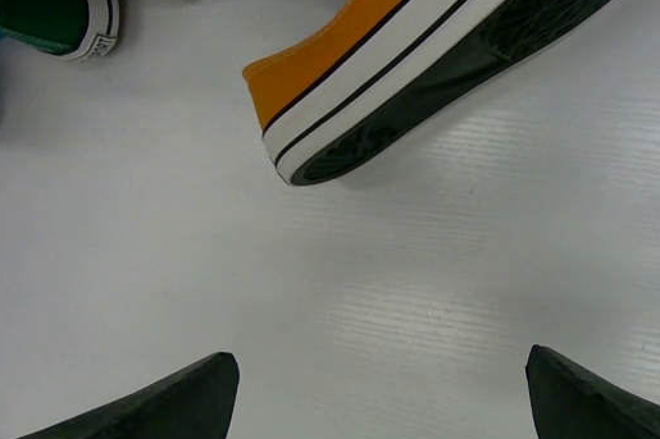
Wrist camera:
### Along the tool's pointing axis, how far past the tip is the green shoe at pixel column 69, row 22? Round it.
9 in

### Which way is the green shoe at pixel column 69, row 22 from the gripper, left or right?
left

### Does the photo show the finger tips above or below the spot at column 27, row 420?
above

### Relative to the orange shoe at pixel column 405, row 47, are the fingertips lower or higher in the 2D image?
lower

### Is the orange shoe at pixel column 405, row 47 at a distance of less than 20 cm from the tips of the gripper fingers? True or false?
true

